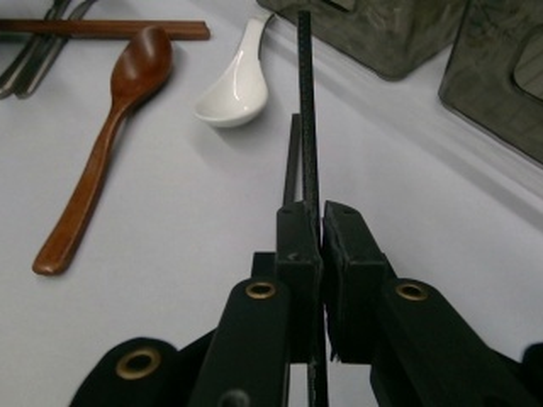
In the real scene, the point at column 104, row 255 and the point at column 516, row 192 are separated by 20 cm, point to point.
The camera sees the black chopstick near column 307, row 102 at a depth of 13 cm.
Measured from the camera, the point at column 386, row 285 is 7 cm away.
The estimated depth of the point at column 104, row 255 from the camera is 19 cm.
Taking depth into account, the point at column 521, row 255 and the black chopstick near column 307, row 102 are 11 cm apart.
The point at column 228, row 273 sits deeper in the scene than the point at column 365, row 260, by 10 cm.
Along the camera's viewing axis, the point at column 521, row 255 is 15 cm out.
